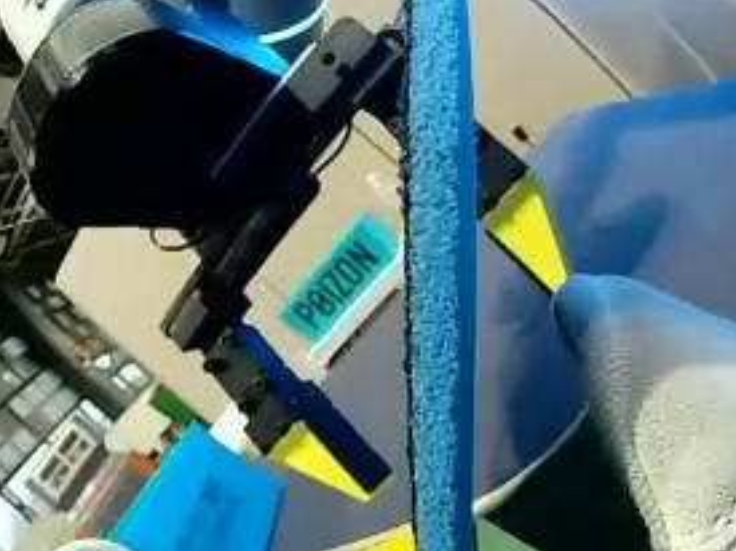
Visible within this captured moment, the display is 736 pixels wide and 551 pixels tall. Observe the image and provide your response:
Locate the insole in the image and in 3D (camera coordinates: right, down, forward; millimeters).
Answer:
(437, 135), at (9, -18, 71)

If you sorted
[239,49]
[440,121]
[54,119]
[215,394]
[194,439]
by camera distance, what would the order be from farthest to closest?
[215,394] > [194,439] > [239,49] > [54,119] > [440,121]

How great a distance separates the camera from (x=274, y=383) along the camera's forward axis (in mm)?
182

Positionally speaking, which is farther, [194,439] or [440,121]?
[194,439]

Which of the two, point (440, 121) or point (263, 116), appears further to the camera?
point (263, 116)

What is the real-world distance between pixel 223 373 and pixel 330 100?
9.8 cm

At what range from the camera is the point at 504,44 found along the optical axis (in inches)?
74.11

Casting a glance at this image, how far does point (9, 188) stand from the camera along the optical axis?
6.532 m

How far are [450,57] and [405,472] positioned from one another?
38.5cm

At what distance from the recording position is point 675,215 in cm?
33.1

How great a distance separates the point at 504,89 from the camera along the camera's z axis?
1.932 metres

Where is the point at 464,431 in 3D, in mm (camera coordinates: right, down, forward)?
(12, 21, 72)

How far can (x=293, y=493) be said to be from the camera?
0.627 meters

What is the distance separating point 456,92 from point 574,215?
46.6 centimetres

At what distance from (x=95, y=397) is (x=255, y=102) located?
7.412 meters

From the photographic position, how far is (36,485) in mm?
2957

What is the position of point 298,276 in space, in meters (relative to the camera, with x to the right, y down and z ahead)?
(-0.305, 0.004, 2.462)

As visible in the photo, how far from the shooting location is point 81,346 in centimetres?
671.8
